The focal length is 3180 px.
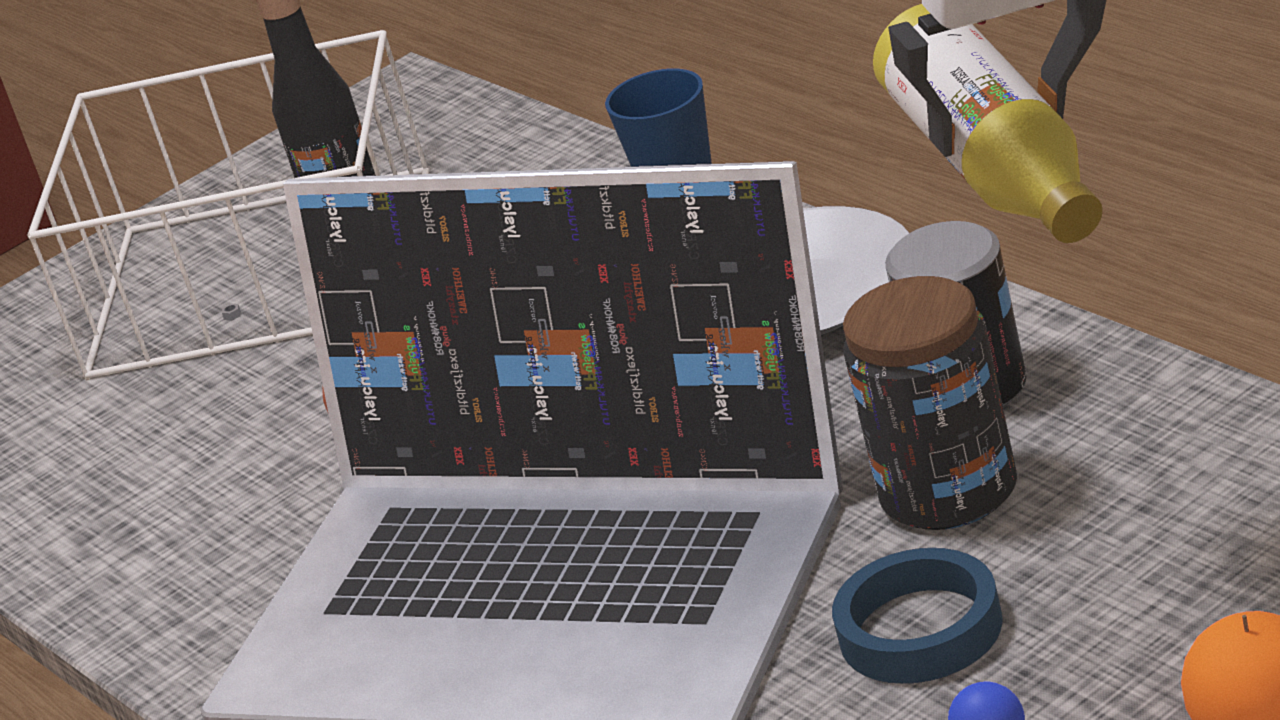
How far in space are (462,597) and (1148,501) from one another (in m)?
0.431

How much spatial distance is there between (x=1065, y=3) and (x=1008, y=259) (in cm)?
60.5

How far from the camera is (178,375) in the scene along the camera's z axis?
2.347 m

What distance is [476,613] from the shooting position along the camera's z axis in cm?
198.4

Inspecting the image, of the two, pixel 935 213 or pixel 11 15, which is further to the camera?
pixel 11 15

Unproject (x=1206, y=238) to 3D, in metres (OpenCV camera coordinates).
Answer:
(0.626, -0.134, 3.511)

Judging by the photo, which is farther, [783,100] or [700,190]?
[783,100]

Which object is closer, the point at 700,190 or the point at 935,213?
the point at 700,190

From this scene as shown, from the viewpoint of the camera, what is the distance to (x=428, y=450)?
210.7 centimetres

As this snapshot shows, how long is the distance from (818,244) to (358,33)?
230.5 centimetres

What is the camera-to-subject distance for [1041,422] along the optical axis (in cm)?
203.6

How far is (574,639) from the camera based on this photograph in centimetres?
193.9

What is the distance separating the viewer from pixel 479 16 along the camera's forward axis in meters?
4.435

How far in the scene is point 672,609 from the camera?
6.362 ft

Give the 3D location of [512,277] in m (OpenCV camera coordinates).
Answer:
(-0.082, -0.053, 2.034)

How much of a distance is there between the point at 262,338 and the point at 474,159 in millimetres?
268

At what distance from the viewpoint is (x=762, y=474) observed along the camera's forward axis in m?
2.019
